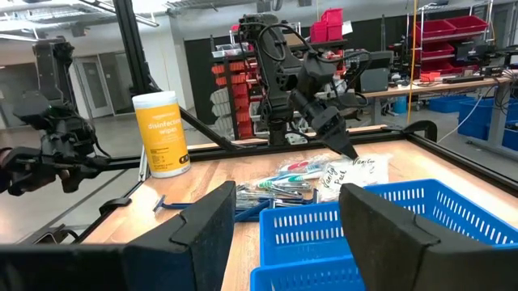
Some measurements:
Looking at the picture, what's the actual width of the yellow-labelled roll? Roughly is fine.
10 centimetres

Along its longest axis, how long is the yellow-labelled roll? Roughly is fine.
21 centimetres

